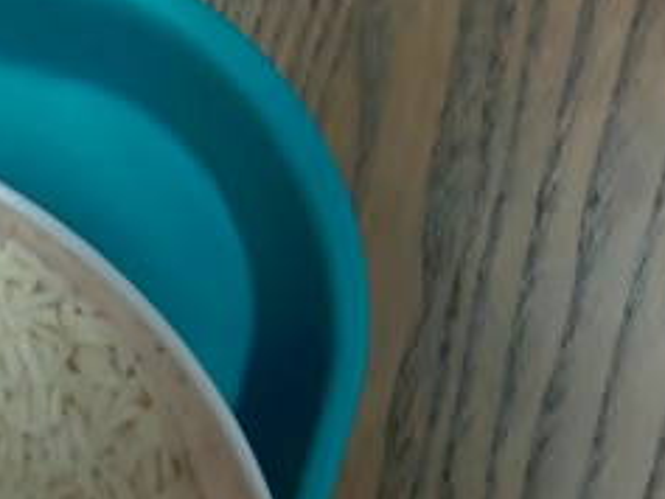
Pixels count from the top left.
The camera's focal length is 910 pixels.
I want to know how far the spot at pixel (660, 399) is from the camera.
14.1 cm
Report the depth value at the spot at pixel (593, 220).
13.6 cm
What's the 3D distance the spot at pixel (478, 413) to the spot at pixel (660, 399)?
2.7 cm
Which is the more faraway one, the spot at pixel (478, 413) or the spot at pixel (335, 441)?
the spot at pixel (478, 413)
